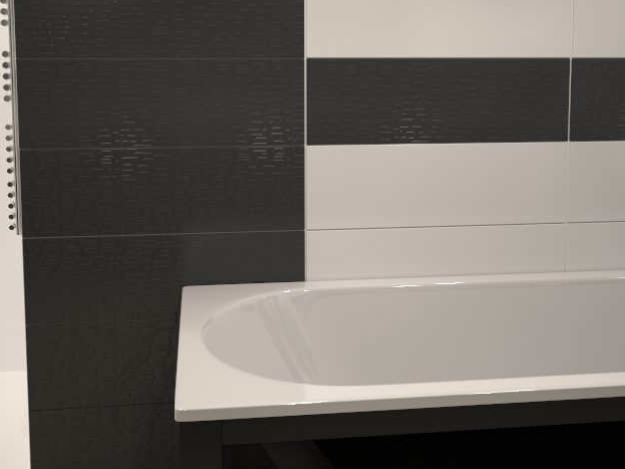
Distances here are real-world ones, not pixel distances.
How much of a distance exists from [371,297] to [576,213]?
2.54ft

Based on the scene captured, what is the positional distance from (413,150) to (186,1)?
0.88 meters

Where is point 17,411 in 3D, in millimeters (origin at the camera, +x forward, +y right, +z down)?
(3670, -1180, 701)

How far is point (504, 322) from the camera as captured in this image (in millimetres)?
2965

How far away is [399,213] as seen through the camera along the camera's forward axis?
2.95 meters

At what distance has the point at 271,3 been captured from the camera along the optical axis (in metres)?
2.76

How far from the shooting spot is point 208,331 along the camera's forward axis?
251 centimetres

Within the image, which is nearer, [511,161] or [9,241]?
[511,161]

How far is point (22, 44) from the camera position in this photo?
2694 mm

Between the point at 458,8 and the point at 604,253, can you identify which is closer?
the point at 458,8

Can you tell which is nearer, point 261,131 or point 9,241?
point 261,131

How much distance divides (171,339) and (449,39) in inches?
52.5

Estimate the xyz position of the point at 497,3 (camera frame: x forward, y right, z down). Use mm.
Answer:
(2852, 606, -755)

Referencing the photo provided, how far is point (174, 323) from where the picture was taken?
293 centimetres

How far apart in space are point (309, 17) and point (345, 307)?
3.07ft

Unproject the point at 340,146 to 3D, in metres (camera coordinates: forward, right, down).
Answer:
(2.88, 0.09, -0.29)

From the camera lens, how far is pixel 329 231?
2.94m

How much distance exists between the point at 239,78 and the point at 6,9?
0.75 meters

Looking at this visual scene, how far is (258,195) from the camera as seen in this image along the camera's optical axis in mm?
2881

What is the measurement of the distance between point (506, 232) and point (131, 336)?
128 cm

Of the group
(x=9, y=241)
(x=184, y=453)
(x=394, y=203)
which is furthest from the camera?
(x=9, y=241)

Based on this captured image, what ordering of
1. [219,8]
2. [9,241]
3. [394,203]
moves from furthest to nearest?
[9,241], [394,203], [219,8]

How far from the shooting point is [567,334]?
3.00 metres
